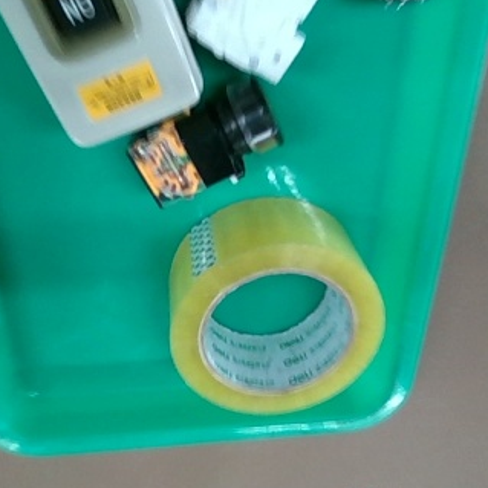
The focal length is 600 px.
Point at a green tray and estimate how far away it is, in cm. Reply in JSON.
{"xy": [43, 245], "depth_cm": 31.7}
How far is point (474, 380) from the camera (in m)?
0.406
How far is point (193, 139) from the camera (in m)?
0.264
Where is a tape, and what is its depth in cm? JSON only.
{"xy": [291, 370], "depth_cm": 33.9}
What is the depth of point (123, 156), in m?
0.293
